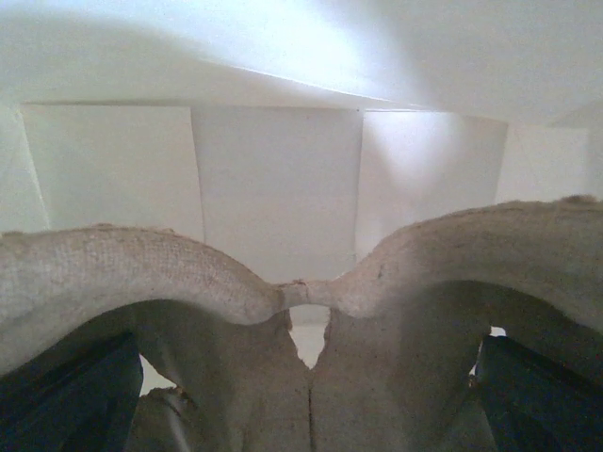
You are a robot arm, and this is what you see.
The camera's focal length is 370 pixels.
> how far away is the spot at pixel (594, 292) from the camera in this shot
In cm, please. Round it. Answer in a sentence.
The spot at pixel (594, 292) has a depth from the camera of 6 cm.
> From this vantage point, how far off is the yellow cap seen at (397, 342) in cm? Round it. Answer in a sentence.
I can't find the yellow cap in this picture.
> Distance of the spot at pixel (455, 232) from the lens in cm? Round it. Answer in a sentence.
The image puts the spot at pixel (455, 232) at a depth of 7 cm.
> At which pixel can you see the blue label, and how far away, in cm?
I don't see any blue label in this image.
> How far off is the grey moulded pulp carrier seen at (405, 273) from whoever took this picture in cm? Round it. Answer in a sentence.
In this image, the depth of the grey moulded pulp carrier seen at (405, 273) is roughly 7 cm.
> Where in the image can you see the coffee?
I'd need a view that shows the coffee, and this one doesn't.
